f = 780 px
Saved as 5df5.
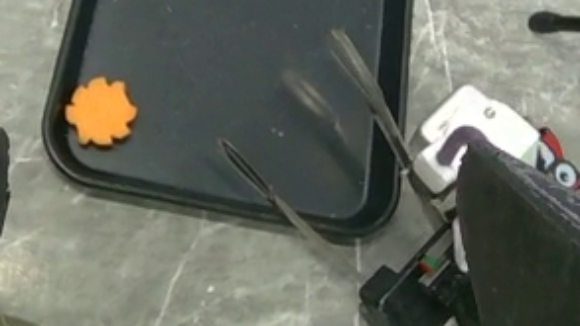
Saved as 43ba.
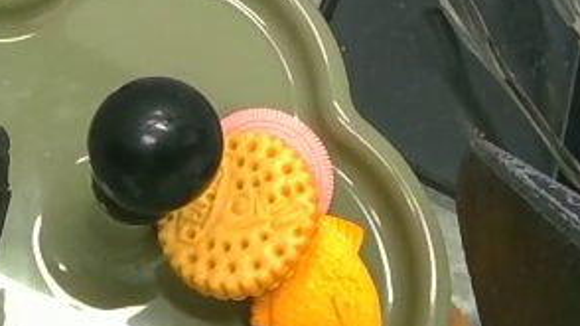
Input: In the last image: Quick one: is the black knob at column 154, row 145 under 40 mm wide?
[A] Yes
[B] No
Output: A
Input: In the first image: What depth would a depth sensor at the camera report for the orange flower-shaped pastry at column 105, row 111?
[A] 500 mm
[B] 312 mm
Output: A
